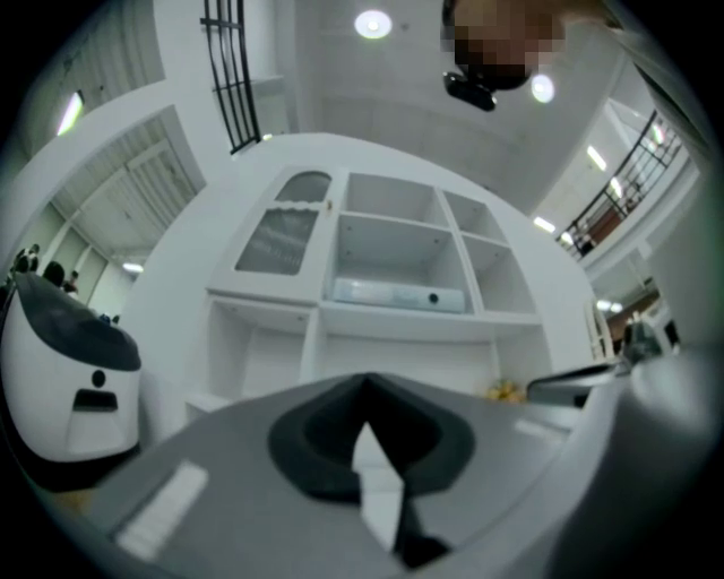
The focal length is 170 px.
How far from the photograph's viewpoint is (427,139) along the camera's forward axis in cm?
321.7

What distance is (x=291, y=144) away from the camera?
144.8 cm

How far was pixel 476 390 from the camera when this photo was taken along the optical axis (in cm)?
50.2

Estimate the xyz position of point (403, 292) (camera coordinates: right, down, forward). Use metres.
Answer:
(0.089, 0.006, 0.380)

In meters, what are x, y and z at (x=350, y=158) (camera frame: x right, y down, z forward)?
(-0.119, -1.133, 1.257)

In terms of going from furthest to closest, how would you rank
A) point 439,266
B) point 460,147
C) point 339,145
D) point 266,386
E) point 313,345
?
point 460,147 → point 339,145 → point 439,266 → point 266,386 → point 313,345

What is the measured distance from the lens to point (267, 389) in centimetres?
44.1

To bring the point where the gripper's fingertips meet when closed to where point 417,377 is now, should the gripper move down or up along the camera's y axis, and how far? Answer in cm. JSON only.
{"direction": "down", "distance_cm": 23.8}

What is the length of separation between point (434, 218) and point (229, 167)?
6.041ft

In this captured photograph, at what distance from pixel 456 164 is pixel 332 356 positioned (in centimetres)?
533.3

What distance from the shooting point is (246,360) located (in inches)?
18.22

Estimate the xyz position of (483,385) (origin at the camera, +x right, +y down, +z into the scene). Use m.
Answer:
(0.449, 0.360, 0.513)

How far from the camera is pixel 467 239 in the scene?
0.543 metres

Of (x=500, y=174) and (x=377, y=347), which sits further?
(x=500, y=174)

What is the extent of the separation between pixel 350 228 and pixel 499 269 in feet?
2.063

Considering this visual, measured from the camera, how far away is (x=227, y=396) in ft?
1.176

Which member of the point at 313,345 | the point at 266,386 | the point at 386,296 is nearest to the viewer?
the point at 313,345

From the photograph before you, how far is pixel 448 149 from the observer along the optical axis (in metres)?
3.313

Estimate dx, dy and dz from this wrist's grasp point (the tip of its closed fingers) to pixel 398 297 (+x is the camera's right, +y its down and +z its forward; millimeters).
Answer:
(70, -35, 265)

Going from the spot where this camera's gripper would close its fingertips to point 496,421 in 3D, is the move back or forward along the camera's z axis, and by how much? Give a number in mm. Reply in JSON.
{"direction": "back", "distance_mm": 72}

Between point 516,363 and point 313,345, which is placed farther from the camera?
point 516,363

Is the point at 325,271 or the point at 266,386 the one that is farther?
the point at 266,386

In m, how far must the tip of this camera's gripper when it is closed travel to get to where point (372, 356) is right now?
0.460

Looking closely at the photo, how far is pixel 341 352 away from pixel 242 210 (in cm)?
95.2

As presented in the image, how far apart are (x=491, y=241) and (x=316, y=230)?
2.038ft

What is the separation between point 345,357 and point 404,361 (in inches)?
7.73

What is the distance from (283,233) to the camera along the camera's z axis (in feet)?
1.422
